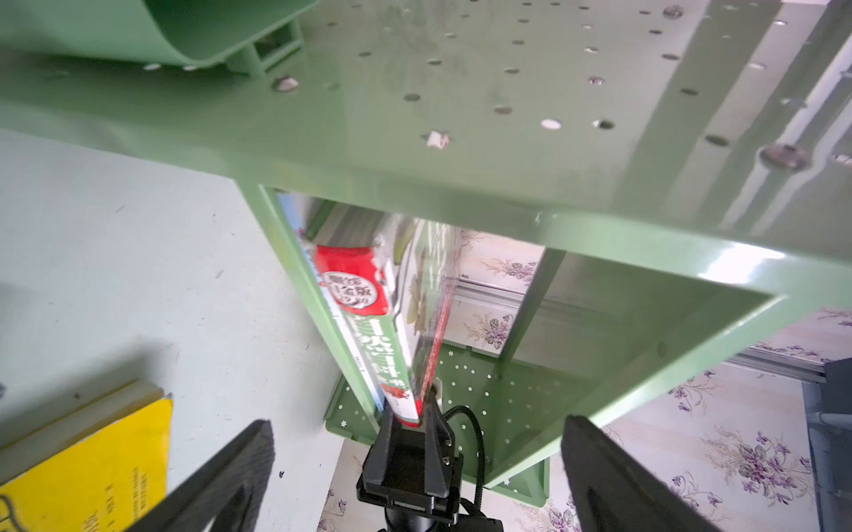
How much should the hand move up or down, in its own frame, to line up with the yellow book?
=> down 8.7 cm
Where is the yellow book left-right relative to the gripper fingers, and how far?
=> left 17.7 cm
how far is the yellow book in front of gripper along the direction its pointing
=> 3.0 cm
